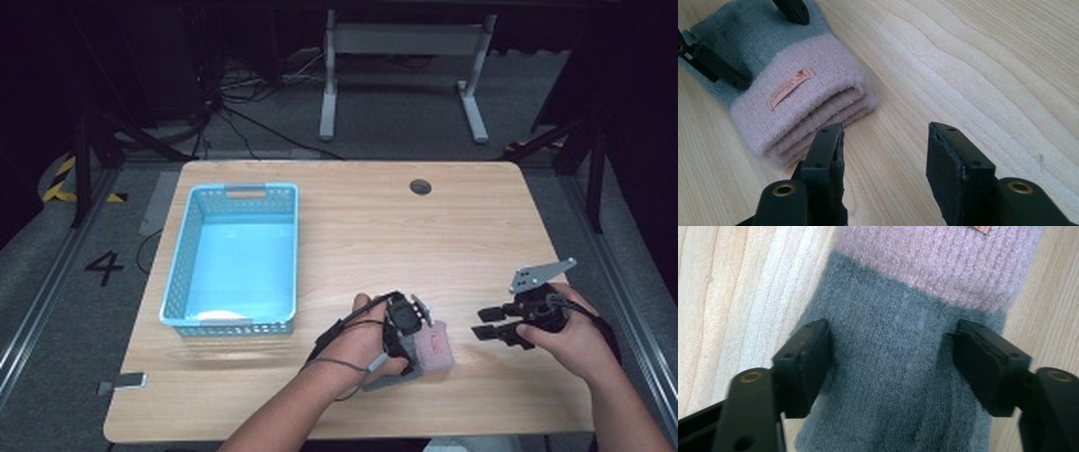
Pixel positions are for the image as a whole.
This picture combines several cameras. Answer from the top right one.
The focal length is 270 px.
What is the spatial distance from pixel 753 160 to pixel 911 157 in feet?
0.343

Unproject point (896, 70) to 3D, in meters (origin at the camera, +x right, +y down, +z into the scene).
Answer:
(0.012, -0.029, 0.186)

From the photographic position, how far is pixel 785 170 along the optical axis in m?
0.168

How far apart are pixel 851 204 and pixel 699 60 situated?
12.5 cm

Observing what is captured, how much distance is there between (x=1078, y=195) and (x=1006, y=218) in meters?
0.108

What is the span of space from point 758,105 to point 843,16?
10.0cm

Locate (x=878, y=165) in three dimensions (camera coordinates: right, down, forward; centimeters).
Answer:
(0.0, 3.2, 16.1)

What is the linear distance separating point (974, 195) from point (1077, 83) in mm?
135

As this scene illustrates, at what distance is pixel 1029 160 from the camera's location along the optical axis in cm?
15.1

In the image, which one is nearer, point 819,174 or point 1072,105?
point 819,174

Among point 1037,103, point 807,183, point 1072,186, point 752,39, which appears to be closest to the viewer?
point 807,183

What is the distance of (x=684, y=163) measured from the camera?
0.589 ft

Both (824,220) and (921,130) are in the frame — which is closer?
(824,220)

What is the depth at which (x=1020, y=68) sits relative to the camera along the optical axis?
174 millimetres

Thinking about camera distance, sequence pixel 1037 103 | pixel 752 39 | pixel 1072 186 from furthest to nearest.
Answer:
pixel 752 39, pixel 1037 103, pixel 1072 186

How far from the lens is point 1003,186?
7.0 cm

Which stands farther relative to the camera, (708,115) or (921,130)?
(708,115)

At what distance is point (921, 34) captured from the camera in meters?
0.195

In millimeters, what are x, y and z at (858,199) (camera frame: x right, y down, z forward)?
(-12, 51, 154)

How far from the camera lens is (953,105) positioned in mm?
170

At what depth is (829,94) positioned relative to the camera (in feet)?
0.515

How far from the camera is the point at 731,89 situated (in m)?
0.183
